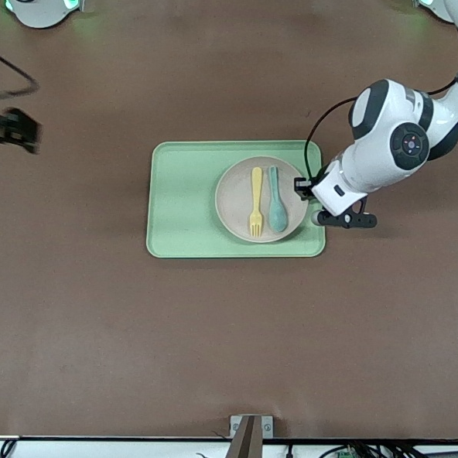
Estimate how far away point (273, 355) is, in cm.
101.4
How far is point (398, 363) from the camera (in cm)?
100.4
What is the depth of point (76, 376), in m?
1.01
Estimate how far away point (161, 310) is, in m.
1.05
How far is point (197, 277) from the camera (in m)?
1.07
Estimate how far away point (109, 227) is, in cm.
111.8
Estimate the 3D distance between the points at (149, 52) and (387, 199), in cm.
67.8
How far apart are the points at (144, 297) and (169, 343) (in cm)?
10.9
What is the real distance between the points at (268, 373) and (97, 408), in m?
0.34
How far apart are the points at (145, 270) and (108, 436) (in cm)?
32.0
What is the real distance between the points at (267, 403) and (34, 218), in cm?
63.3
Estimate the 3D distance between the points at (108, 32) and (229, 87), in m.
0.35
